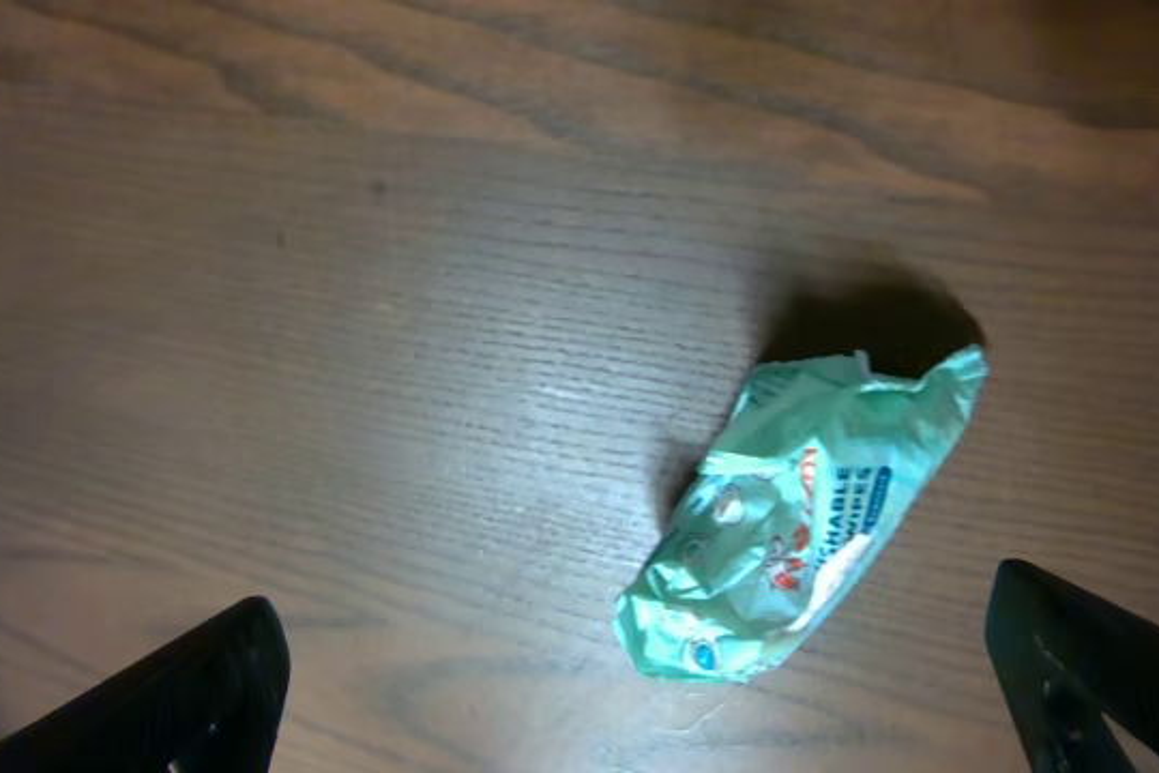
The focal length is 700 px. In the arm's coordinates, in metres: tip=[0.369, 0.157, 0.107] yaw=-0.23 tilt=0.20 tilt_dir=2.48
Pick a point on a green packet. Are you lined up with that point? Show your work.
Green packet: pixel (831, 447)
Going straight down, the gripper lands at: (690, 369)
Error right in the picture ≈ 0.036 m
Error up in the picture ≈ -0.001 m
Picture right, in the arm's axes = (cos(yaw), sin(yaw)) = (cos(-0.23), sin(-0.23)) = (0.974, -0.228)
Picture up, in the arm's axes = (-sin(yaw), cos(yaw)) = (0.228, 0.974)
Move = error right × picture right + error up × picture up = 0.036 × (0.974, -0.228) + (-0.001) × (0.228, 0.974) = (0.035, -0.009) m
Goal = tip + move = (0.369, 0.157) + (0.035, -0.009) = (0.404, 0.148) m
Distance to move = √(0.035² + (-0.009)²) = 0.036 m
Lined up (within 0.02 m)? 0.036 ≥ 0.02, so no
